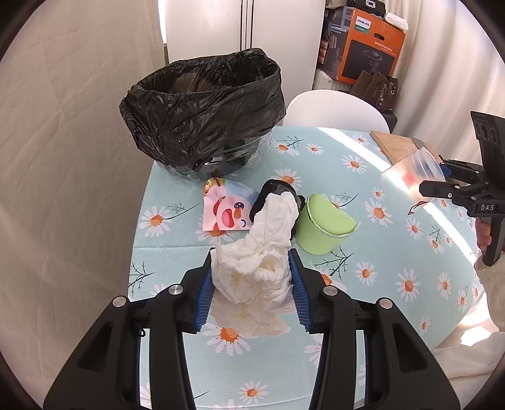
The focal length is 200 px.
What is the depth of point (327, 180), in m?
0.362
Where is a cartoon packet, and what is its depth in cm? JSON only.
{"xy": [225, 209], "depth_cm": 27.7}
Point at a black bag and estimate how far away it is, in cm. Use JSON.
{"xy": [205, 110], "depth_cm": 19.4}
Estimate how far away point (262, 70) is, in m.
0.294
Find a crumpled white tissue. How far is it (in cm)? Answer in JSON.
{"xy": [258, 255], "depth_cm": 10.1}
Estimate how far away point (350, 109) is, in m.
0.517
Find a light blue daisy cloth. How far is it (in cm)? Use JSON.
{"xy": [363, 284], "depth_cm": 24.3}
